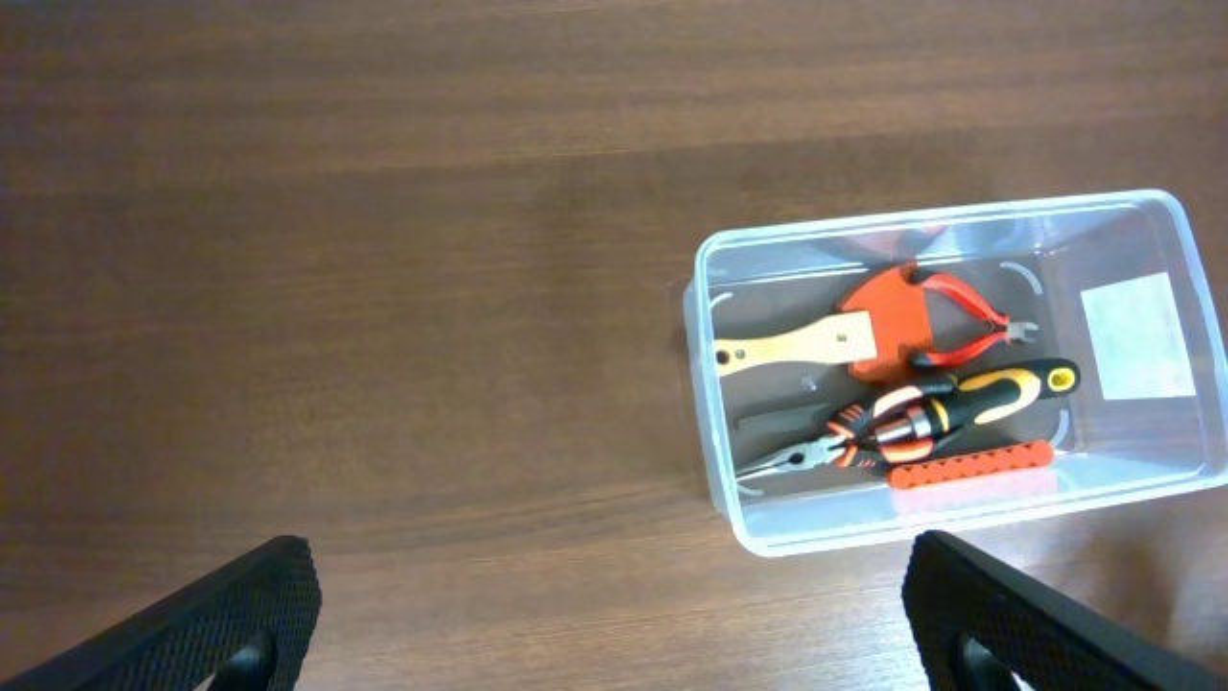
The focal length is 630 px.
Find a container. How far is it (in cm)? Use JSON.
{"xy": [1081, 262], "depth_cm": 45.3}
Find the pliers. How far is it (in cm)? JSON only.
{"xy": [1012, 333], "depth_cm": 46.5}
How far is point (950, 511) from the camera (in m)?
0.379
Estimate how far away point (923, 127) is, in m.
0.490
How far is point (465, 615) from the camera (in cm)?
41.8
